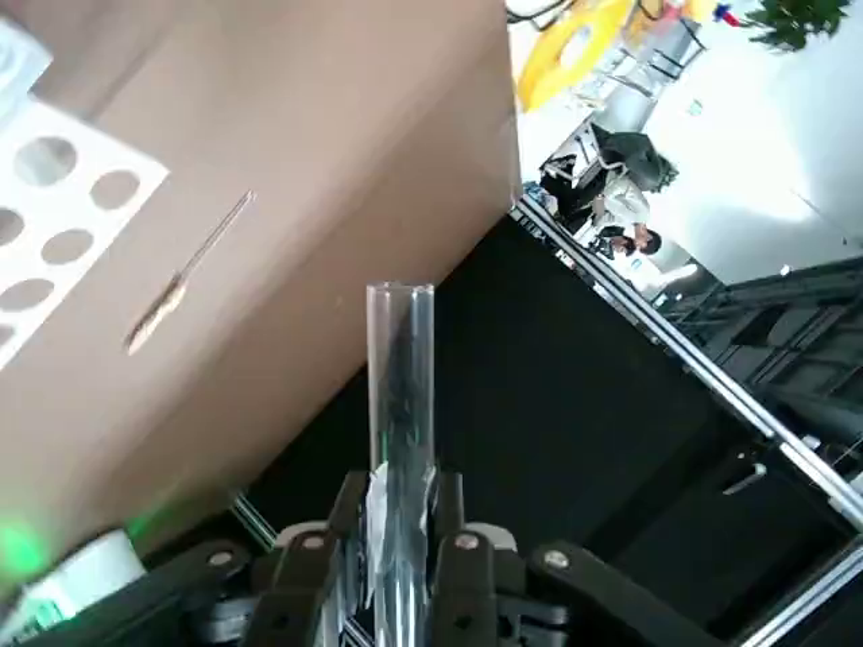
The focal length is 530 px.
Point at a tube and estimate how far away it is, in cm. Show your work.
Pixel: (399, 310)
Endpoints: (371, 465), (433, 465)
Apparent size = 433 - 371 = 62 px
True size ≈ 1.7 cm
Distance from the camera = focal length * true size / apparent size = 530 * 1.7 / 62 = 14.5 cm
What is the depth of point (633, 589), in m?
0.093
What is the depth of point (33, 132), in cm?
18.6
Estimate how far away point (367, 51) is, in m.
0.443
